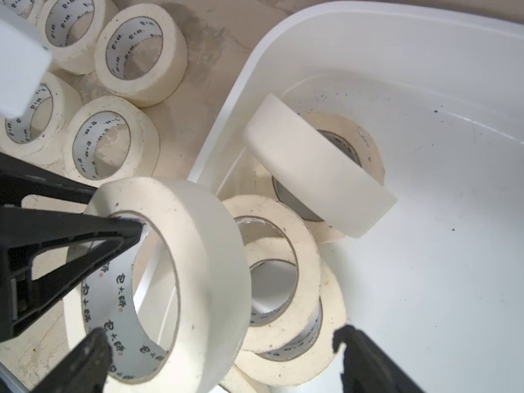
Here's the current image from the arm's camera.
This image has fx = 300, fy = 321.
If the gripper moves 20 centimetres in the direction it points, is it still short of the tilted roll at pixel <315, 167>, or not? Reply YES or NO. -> NO
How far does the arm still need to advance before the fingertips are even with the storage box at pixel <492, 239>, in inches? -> 6.0 inches
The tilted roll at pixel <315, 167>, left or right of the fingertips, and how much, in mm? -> right by 52 millimetres
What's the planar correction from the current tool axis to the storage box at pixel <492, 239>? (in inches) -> right by 9.3 inches, down by 2.8 inches
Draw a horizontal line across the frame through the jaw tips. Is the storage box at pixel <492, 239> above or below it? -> above
